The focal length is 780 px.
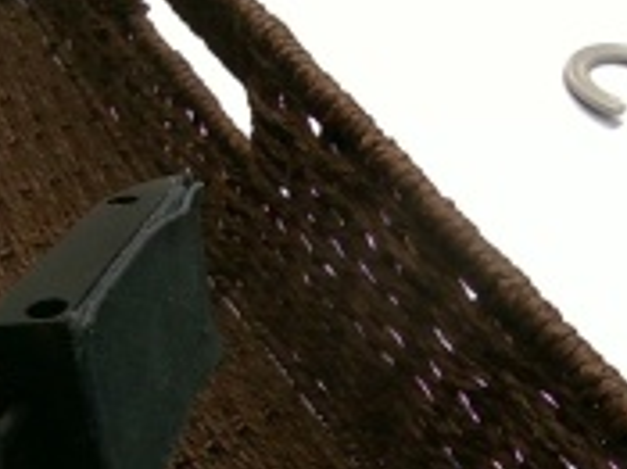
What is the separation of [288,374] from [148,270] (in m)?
0.172

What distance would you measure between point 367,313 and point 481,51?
0.241 metres

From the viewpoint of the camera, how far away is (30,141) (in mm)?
326

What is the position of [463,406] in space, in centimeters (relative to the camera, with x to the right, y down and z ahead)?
(3.5, 4.0, 17.4)

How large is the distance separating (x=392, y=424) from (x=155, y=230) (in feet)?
0.427

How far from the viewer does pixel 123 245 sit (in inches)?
3.69

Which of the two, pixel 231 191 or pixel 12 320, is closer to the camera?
pixel 12 320

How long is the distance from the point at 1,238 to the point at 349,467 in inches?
5.88

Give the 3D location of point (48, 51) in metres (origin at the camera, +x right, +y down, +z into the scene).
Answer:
(-0.114, -0.079, 0.363)

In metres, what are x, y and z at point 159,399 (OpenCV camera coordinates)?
(-0.018, 0.020, 0.096)

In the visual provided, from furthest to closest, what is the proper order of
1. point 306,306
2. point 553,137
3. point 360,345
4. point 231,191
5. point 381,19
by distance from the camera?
point 381,19 → point 553,137 → point 231,191 → point 306,306 → point 360,345

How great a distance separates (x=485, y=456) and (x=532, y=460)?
18mm

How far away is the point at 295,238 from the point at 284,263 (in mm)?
15

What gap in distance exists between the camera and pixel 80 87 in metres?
0.348

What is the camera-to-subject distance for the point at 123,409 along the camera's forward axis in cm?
8.6

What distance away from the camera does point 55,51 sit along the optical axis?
1.191 ft

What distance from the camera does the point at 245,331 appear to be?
272mm

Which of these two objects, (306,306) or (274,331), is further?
(274,331)

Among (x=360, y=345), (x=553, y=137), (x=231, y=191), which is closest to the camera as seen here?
(x=360, y=345)

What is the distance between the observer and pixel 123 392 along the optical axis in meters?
0.086

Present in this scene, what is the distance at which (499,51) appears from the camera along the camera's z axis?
1.311 feet

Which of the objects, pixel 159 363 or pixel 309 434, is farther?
pixel 309 434

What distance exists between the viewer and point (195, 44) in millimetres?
381
